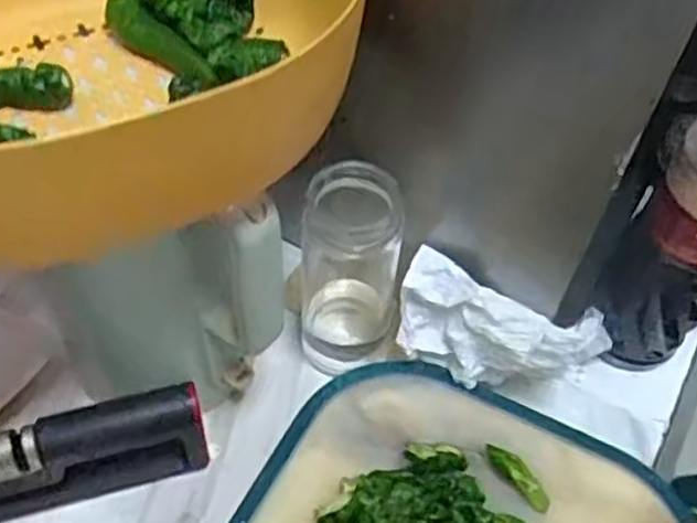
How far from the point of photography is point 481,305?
571 mm

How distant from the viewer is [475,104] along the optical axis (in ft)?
1.893

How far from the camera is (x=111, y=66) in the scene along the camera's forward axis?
1.477 ft

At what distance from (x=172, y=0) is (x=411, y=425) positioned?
1.105 feet

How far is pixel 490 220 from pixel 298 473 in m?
0.265

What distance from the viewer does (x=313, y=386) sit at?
0.620 meters

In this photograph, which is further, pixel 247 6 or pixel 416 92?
pixel 416 92

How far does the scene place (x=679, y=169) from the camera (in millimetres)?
503

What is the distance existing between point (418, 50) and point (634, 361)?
0.996ft

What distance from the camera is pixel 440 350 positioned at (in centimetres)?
59.9

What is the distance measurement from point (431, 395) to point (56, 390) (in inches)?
11.19

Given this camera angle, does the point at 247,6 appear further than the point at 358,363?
No

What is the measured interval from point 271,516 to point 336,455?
2.51 inches

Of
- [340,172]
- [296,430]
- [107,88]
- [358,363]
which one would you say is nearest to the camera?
[107,88]

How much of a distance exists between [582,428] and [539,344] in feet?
0.304

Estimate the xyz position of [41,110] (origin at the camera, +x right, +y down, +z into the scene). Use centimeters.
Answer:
(-16.5, -8.1, 42.0)

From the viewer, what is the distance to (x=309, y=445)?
56.8 centimetres

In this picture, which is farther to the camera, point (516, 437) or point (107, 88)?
point (516, 437)

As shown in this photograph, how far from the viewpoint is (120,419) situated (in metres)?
0.520

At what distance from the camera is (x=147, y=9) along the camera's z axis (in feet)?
1.476

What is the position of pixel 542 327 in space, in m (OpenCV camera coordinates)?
(0.139, 0.047, 0.558)

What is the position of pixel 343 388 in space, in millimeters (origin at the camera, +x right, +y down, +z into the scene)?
(-4, 97, 596)

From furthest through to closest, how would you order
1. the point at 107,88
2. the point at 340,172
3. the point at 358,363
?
1. the point at 358,363
2. the point at 340,172
3. the point at 107,88
